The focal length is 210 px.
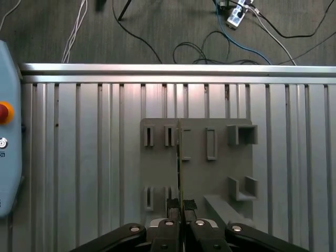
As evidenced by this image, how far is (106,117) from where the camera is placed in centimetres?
38.4

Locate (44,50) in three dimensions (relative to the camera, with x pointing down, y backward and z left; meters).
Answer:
(-0.469, -1.221, 0.728)

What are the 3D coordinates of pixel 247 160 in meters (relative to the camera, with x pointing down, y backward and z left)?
(0.058, -0.385, -0.148)

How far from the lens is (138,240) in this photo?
10.0 centimetres

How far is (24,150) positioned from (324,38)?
1.673m

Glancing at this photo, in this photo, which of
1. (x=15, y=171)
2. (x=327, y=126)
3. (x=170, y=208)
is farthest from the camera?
(x=327, y=126)

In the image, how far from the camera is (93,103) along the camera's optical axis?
1.259 ft

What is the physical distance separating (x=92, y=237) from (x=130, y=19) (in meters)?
1.220

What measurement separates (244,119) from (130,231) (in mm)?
337

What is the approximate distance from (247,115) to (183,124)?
130 mm

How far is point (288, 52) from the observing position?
4.202 feet

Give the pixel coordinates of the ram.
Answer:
[179,163]

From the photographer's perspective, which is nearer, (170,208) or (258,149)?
(170,208)

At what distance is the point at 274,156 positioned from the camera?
15.52 inches

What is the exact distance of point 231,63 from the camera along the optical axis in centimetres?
125.0

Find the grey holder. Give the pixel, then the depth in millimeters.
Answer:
(215, 174), 381 millimeters

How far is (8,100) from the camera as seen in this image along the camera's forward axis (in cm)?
33.6

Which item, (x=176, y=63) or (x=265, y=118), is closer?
(x=265, y=118)

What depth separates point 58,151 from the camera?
37.7cm
